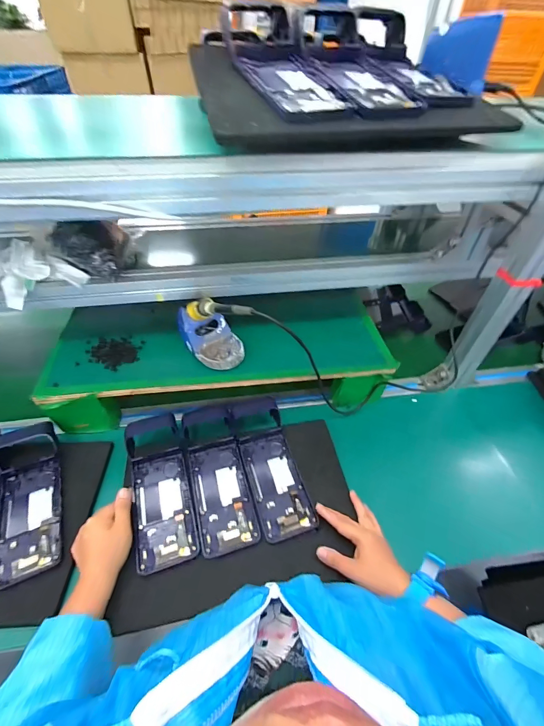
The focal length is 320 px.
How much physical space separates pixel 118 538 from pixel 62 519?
0.10 meters

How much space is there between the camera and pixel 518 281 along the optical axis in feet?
1.60

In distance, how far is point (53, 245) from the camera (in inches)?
19.24

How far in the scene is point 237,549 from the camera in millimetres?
438

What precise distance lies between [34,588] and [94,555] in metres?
0.09

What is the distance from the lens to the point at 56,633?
340 millimetres

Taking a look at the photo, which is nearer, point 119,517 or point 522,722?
point 522,722

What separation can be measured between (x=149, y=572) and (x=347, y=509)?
280 millimetres

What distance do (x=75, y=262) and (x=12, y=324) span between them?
17.64 inches

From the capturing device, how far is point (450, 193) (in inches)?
18.49

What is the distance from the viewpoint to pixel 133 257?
555 mm

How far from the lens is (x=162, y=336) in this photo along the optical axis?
596 millimetres

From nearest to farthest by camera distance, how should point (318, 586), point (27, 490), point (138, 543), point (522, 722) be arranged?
1. point (522, 722)
2. point (318, 586)
3. point (138, 543)
4. point (27, 490)

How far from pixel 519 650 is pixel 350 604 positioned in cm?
17.0

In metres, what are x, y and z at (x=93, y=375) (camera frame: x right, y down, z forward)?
(-0.291, 0.021, 0.526)

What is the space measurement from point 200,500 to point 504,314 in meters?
0.57

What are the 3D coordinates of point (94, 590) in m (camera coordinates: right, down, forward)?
(-0.210, 0.269, 0.382)

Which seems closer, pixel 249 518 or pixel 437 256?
pixel 249 518

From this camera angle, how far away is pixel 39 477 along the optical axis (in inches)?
19.49

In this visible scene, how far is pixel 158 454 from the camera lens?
1.726 feet

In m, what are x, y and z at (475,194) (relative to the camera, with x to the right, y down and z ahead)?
(0.293, -0.244, 0.467)

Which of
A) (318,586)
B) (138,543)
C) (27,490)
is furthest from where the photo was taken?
(27,490)

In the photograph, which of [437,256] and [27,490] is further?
[437,256]
